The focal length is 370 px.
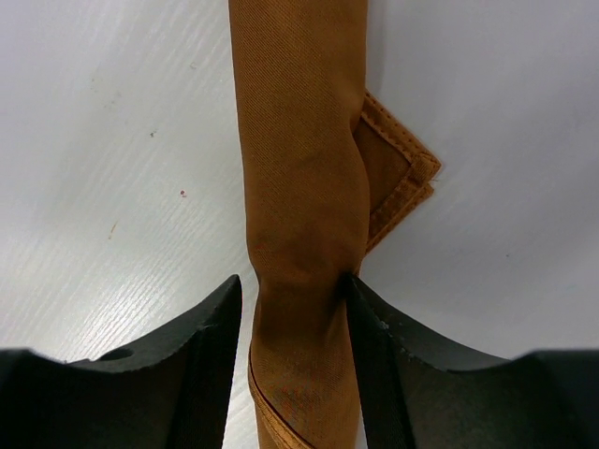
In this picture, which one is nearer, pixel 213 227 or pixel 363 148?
pixel 363 148

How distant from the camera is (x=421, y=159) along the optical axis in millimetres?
132

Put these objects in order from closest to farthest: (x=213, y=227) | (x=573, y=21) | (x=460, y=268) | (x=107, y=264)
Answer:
1. (x=573, y=21)
2. (x=460, y=268)
3. (x=213, y=227)
4. (x=107, y=264)

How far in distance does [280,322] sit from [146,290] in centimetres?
8.3

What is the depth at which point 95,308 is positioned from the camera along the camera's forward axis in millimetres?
199

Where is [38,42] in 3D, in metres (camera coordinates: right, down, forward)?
(-0.118, -0.083, 0.164)

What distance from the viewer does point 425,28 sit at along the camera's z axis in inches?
4.84

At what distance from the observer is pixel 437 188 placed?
135 millimetres

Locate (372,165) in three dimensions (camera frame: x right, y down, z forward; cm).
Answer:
(2.8, -2.2, 13.6)

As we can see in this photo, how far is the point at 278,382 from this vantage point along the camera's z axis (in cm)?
14.2

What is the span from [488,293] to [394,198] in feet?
0.169

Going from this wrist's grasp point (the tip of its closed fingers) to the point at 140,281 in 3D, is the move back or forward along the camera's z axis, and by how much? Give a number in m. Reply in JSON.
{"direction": "forward", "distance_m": 0.036}

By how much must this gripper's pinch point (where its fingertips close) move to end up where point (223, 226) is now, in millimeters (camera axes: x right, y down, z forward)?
(-31, -20, 14)

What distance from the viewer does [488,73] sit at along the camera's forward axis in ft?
0.398

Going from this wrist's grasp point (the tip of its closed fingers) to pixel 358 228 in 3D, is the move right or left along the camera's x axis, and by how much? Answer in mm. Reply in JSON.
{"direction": "right", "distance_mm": 24}

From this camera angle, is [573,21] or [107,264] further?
[107,264]

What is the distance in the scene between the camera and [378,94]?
13.2cm

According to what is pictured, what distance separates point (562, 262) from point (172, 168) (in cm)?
15.9

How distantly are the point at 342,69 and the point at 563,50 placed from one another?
7.0 cm

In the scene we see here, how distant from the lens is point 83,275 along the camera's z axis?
7.66 inches

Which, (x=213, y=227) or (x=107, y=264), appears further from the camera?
(x=107, y=264)

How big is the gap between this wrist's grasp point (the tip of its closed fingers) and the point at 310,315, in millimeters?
18

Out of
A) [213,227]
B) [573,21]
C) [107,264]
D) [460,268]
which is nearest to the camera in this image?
[573,21]

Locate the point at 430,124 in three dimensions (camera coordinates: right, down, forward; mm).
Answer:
(47, -36, 130)

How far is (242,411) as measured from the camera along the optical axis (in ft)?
0.622

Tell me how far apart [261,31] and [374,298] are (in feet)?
0.304

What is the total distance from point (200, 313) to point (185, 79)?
0.101 m
